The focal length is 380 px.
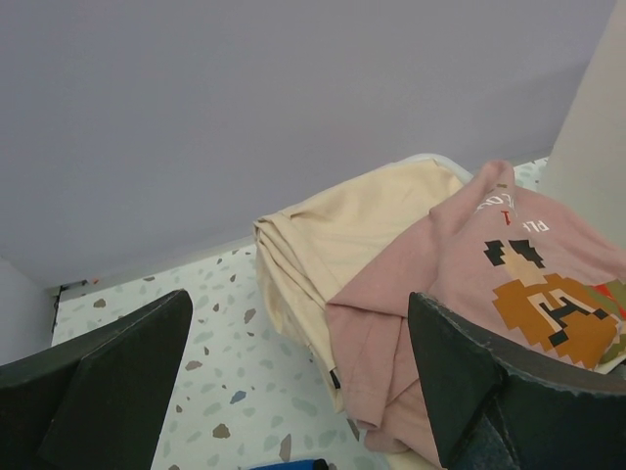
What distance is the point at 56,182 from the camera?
0.452 metres

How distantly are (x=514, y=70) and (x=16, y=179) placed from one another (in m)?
0.641

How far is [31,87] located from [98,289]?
0.298 meters

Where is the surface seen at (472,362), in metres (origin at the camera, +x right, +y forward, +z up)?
(0.036, 0.088, -0.029)

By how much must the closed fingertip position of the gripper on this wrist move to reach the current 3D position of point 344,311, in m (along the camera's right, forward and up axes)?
(0.029, 0.171, -0.037)

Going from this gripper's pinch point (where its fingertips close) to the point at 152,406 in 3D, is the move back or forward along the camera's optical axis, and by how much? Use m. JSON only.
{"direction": "back", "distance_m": 0.035}

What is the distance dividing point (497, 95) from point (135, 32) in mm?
463

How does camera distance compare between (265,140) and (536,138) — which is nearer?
(265,140)

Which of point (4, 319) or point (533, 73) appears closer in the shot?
point (4, 319)

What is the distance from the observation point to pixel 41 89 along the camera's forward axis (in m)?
0.373

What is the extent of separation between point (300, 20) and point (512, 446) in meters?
0.418

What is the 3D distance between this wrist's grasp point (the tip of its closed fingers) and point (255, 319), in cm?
35.9

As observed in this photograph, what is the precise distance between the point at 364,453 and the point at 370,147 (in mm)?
383

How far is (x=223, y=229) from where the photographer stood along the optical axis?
58.1cm

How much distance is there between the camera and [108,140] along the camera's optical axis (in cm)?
43.0

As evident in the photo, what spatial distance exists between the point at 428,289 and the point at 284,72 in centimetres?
29.4

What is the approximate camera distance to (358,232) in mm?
404

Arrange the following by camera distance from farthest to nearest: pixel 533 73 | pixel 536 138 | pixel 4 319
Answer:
pixel 536 138, pixel 533 73, pixel 4 319

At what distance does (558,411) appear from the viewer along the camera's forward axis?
2.28 inches

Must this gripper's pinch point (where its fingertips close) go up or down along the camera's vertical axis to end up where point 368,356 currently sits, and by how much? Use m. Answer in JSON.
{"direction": "down", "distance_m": 0.065}

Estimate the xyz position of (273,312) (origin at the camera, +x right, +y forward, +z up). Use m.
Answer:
(-0.045, 0.372, -0.073)

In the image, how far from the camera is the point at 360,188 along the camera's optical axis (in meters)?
0.445

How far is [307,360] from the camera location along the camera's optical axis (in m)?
0.446

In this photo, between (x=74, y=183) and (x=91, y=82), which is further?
(x=74, y=183)

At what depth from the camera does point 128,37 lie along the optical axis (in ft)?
1.182

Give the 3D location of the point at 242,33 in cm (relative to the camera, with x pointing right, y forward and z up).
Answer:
(-7.9, 38.5, 20.8)

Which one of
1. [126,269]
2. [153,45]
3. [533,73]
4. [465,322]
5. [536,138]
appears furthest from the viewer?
[536,138]
